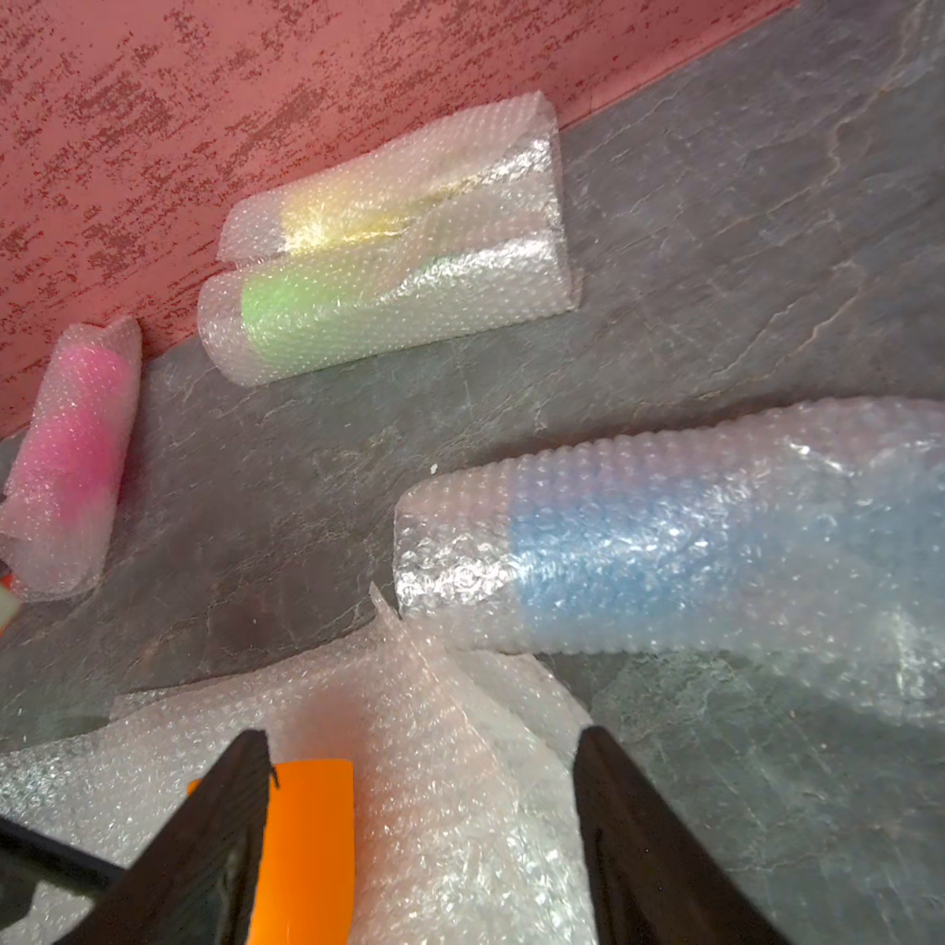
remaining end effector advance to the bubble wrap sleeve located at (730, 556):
109mm
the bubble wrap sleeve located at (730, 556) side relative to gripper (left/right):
right
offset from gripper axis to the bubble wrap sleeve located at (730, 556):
right 123mm, then down 35mm
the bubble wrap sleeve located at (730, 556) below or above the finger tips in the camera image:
above
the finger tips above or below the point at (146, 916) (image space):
above
